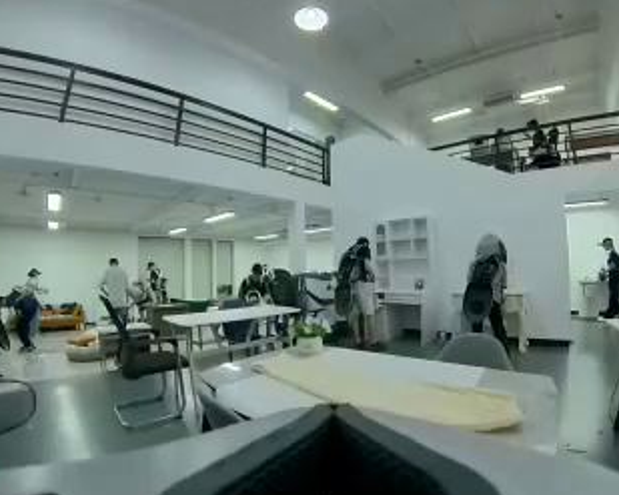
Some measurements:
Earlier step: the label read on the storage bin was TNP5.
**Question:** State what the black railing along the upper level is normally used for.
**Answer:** It is used to keep people from falling off the upper floor.

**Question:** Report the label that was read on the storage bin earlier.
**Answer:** The label on the storage bin was TNP5.

**Question:** Quick one: the pants near 393,391 or pixel 121,183, which is farther out from the camera?
**Answer:** pixel 121,183

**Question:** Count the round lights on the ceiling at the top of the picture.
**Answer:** There is one round light.

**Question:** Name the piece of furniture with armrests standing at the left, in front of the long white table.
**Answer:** A black office chair.

